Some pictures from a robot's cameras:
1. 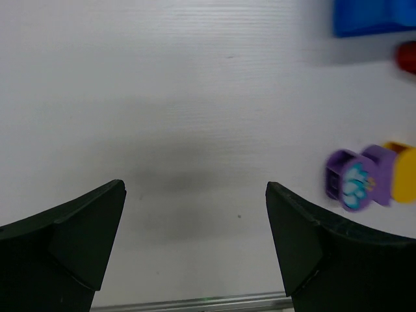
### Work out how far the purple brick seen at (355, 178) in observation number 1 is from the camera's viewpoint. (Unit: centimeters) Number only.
26.0

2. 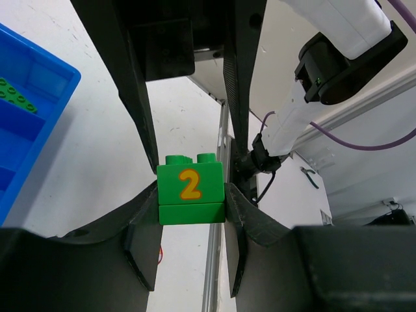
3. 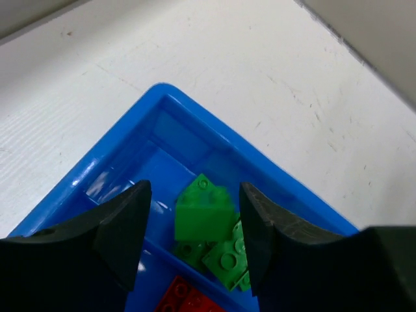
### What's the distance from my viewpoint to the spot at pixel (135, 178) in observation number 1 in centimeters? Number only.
27.6

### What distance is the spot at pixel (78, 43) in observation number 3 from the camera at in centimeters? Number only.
25.8

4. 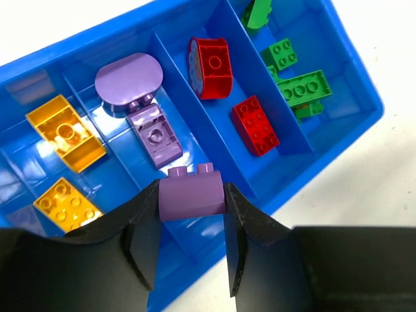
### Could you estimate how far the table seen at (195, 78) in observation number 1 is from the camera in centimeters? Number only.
24.9

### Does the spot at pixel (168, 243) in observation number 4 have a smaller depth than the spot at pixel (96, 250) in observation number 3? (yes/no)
no

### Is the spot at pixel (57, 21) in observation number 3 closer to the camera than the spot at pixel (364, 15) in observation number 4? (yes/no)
yes

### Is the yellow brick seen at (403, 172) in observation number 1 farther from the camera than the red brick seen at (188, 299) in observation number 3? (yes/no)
yes

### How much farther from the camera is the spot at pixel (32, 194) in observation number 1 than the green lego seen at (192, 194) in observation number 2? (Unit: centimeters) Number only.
15.1

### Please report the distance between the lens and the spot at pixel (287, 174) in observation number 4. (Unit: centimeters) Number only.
25.4

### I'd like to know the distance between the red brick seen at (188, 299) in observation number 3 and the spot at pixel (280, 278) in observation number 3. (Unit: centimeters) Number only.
14.8

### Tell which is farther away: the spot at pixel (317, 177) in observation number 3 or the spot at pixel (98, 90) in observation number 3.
spot at pixel (317, 177) in observation number 3

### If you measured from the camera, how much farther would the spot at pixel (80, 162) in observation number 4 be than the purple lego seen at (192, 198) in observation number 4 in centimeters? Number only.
9.1

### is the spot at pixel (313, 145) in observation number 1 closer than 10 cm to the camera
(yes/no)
no

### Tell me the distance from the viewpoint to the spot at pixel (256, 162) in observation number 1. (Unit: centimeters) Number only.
28.0

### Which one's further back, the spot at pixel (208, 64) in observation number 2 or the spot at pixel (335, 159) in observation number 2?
spot at pixel (335, 159) in observation number 2

